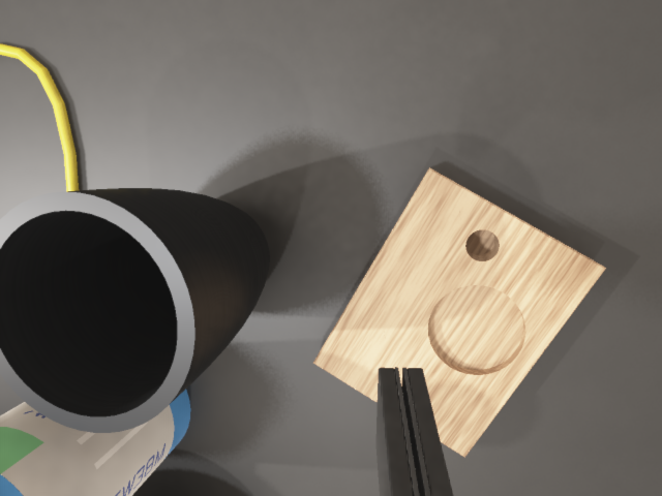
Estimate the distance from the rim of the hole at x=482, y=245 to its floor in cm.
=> 1.2
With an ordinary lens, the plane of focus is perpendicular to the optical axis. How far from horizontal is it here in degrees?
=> 15
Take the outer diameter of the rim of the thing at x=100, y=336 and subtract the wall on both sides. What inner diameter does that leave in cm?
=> 5.5
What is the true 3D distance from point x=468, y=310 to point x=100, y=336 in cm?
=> 13.1
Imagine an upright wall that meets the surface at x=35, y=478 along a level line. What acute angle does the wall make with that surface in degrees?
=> 0
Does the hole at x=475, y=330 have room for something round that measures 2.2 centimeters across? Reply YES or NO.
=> YES
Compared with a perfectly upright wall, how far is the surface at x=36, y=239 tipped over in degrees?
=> 0
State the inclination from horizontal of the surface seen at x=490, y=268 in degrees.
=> 0
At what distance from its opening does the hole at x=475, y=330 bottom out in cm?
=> 0.5
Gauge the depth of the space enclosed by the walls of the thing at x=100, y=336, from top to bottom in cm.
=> 8.0
